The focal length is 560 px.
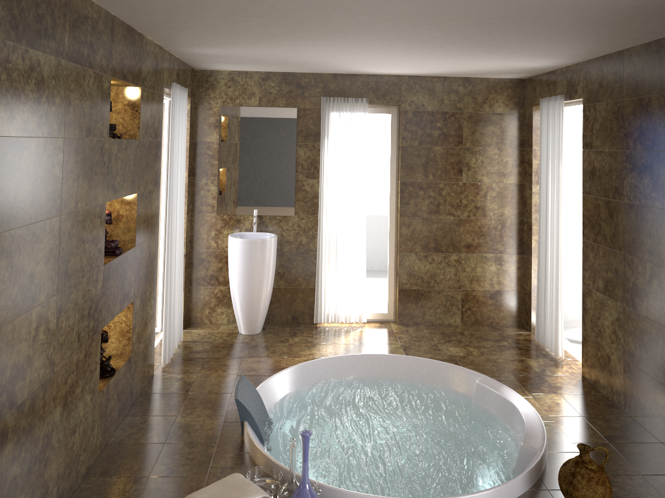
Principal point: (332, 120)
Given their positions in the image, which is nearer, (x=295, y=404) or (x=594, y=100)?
(x=295, y=404)

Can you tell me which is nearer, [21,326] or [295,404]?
[21,326]

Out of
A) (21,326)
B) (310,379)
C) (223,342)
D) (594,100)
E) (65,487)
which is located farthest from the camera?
(223,342)

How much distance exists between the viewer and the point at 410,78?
224 inches

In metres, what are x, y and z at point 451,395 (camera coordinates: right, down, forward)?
(0.82, 1.89, 3.85)

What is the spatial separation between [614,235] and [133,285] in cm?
336

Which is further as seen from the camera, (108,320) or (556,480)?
(108,320)

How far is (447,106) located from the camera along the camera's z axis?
5.69 metres

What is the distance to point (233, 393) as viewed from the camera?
3707mm

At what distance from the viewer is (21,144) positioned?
2.21 metres

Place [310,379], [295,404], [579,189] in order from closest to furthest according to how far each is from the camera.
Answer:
[295,404]
[310,379]
[579,189]

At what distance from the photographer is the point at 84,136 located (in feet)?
9.33

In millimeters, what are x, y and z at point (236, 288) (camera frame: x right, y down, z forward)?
(-878, 1543, 5143)

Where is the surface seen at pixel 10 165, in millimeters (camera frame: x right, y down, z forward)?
(-1227, 174, 2140)

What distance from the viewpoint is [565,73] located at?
483 centimetres

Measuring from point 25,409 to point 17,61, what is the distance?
142cm

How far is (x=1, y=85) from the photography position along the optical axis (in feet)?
6.77

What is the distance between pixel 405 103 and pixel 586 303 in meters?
2.41

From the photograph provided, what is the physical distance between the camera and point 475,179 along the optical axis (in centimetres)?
567

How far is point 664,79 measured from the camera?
3.49 m

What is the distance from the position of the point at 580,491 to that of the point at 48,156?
2800 millimetres

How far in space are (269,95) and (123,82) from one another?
7.22 ft

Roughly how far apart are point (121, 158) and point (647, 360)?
11.7 feet
